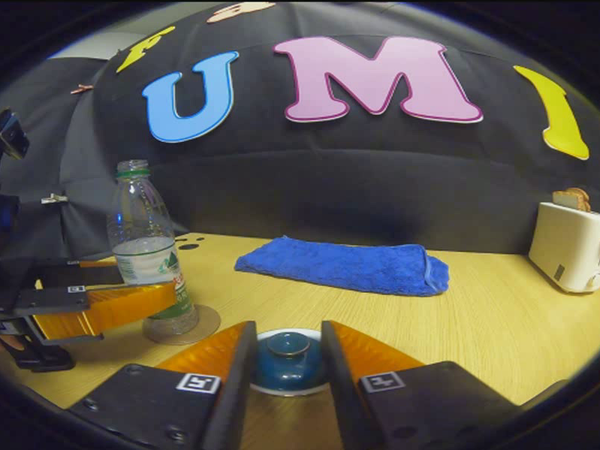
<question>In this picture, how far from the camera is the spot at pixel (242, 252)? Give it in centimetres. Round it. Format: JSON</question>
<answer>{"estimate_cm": 47}</answer>
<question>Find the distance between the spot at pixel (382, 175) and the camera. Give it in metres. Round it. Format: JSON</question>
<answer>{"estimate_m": 0.39}</answer>
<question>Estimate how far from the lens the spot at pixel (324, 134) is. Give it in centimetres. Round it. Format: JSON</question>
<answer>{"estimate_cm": 39}</answer>
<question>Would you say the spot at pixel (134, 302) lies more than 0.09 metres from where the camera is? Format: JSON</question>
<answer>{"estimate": true}</answer>
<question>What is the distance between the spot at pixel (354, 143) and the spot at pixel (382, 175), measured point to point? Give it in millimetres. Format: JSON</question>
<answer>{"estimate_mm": 82}</answer>
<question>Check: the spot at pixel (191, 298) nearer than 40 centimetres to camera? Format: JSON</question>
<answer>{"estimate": true}</answer>
